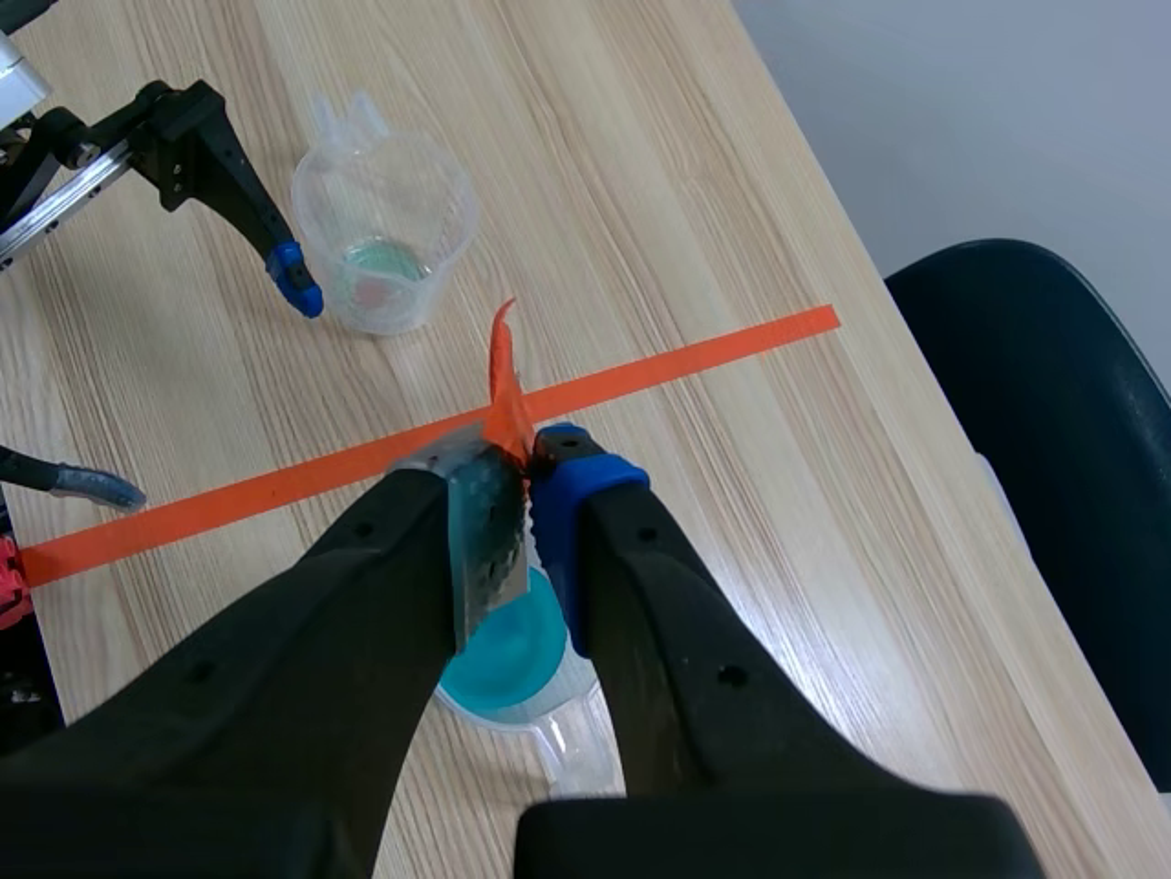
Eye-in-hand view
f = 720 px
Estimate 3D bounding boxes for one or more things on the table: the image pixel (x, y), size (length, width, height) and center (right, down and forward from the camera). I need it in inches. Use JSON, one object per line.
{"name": "clear plastic measuring cup", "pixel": [385, 215], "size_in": [5.5, 3.8, 3.1], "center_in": [-4.6, -5.3, 16.7]}

